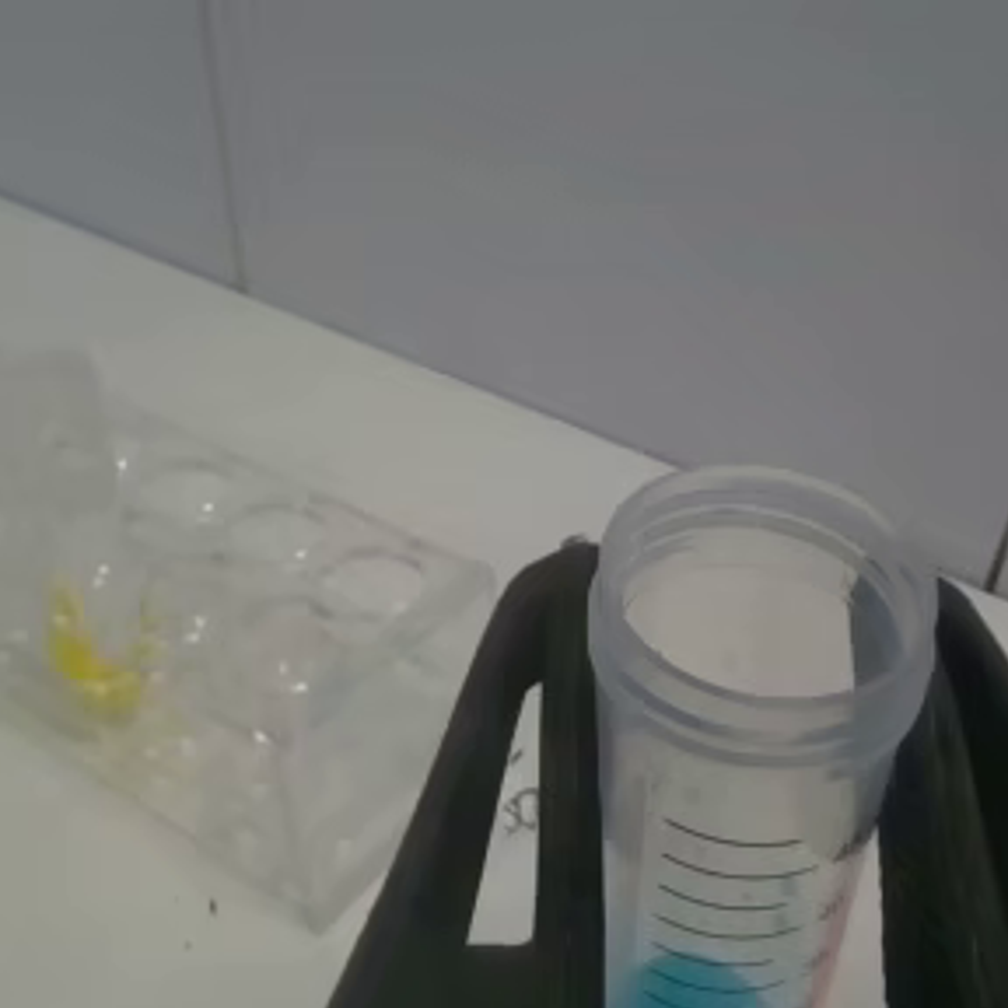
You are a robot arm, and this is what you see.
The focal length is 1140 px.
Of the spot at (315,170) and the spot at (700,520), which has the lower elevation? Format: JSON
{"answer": "spot at (315,170)"}
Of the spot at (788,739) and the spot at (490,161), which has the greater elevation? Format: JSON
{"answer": "spot at (788,739)"}
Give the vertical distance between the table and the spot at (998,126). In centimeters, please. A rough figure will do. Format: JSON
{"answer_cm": 16}
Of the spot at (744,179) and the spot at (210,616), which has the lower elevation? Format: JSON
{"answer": "spot at (210,616)"}
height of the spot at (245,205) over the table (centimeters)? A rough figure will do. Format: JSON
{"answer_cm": 5}
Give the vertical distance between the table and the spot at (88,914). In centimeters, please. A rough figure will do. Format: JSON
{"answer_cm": 0}
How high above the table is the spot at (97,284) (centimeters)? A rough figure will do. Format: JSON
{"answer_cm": 0}
